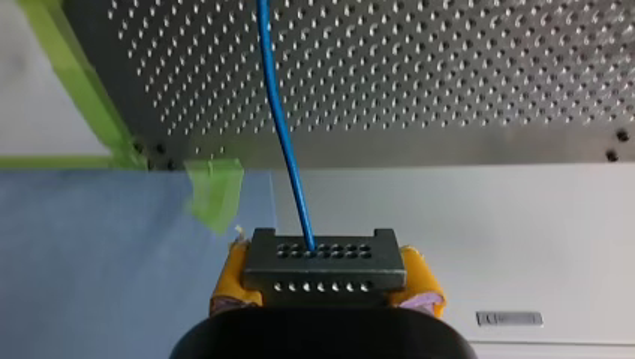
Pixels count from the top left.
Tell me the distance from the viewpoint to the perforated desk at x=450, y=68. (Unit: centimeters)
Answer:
41.5 centimeters
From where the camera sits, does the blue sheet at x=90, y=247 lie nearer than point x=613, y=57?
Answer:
nope
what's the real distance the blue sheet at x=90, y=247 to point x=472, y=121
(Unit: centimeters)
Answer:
61.4 centimeters
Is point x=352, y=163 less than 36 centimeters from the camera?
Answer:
nope
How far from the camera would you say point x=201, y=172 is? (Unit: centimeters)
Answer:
56.1 centimeters
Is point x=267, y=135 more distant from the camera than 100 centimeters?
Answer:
nope
